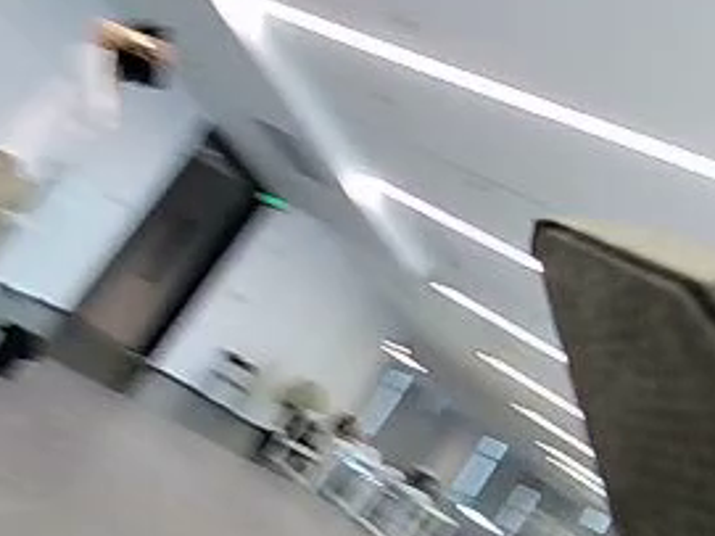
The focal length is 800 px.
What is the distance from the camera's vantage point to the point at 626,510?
0.086 metres

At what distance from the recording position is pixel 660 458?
0.078 m

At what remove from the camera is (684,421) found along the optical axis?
7.4cm

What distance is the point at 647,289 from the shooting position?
80 millimetres

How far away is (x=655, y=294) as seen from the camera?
78 mm

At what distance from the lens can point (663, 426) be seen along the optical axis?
3.04 inches
